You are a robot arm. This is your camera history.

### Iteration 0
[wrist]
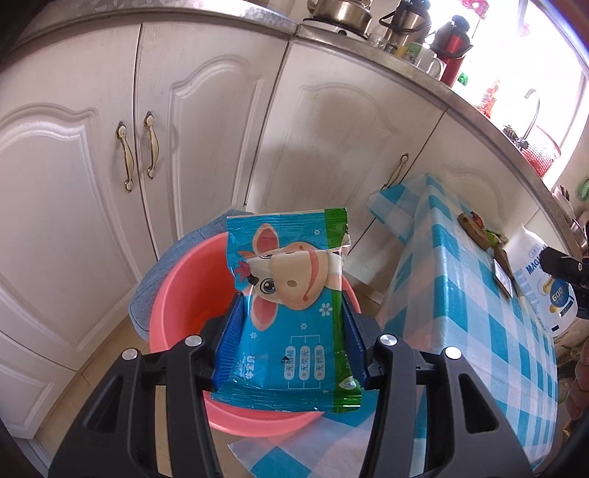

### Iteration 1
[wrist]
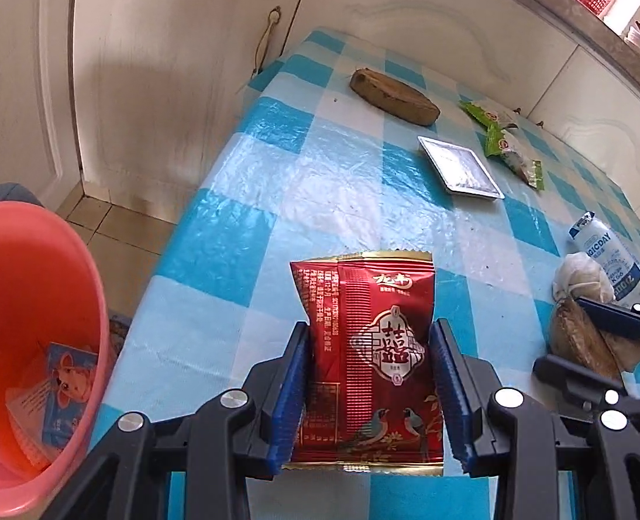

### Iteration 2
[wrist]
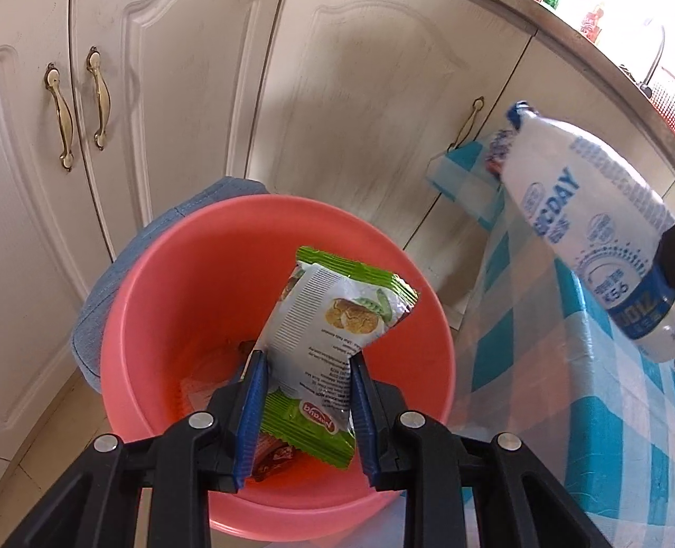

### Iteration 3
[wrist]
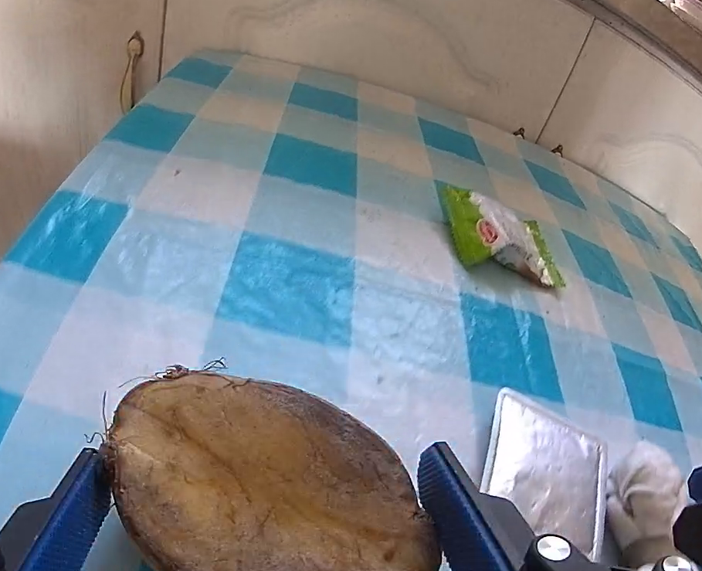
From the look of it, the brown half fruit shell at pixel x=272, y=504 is 97 mm from the camera.
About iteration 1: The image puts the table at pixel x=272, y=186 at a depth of 193 mm.
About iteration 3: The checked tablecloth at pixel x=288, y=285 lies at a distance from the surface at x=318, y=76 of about 284 mm.
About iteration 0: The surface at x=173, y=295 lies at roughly 193 mm from the camera.
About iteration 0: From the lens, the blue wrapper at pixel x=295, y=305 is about 112 mm away.
